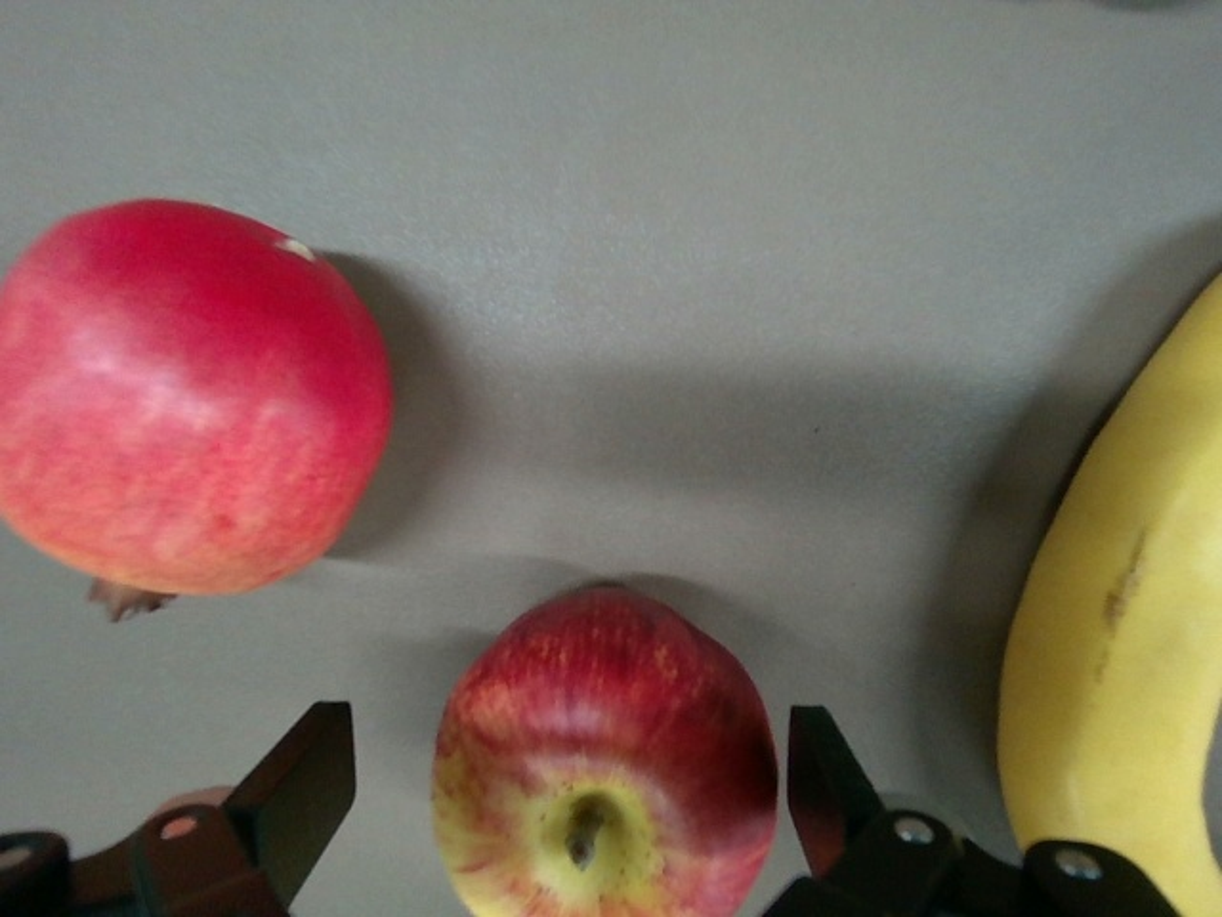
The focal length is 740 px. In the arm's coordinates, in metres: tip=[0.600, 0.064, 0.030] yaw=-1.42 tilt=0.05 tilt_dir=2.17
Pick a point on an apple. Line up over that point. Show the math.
Apple: at (602, 765)
Going straight down, the gripper lands at: (570, 746)
Error right in the picture: about 0.010 m
Error up in the picture: about 0.010 m, ignoring height (the point only appears below the landing spot because of the viewpoint)
Picture right, in the arm's axes = (cos(yaw), sin(yaw)) = (cos(-1.42), sin(-1.42)) = (0.150, -0.989)
Picture up, in the arm's axes = (-sin(yaw), cos(yaw)) = (0.989, 0.150)
Move = error right * picture right + error up * picture up = 0.010 * (0.150, -0.989) + 0.010 * (0.989, 0.150) = (0.011, -0.008) m
New position = tip + move = (0.600, 0.064) + (0.011, -0.008) = (0.611, 0.056) m
Length of the move = sqrt(0.011^2 + (-0.008)^2) = 0.014 m
Lined up before the move (within 0.02 m)? 0.014 < 0.02, so yes
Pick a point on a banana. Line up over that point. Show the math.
Banana: at (1119, 652)
Going straight down, the gripper lands at: (570, 746)
Error right in the picture: about 0.117 m
Error up in the picture: about 0.022 m
Picture right, in the arm's axes = (cos(yaw), sin(yaw)) = (cos(-1.42), sin(-1.42)) = (0.150, -0.989)
Picture up, in the arm's axes = (-sin(yaw), cos(yaw)) = (0.989, 0.150)
Move = error right * picture right + error up * picture up = 0.117 * (0.150, -0.989) + 0.022 * (0.989, 0.150) = (0.039, -0.112) m
New position = tip + move = (0.600, 0.064) + (0.039, -0.112) = (0.639, -0.048) m
Length of the move = sqrt(0.039^2 + (-0.112)^2) = 0.119 m
Lined up before the move (within 0.02 m)? 0.119 >= 0.02, so no
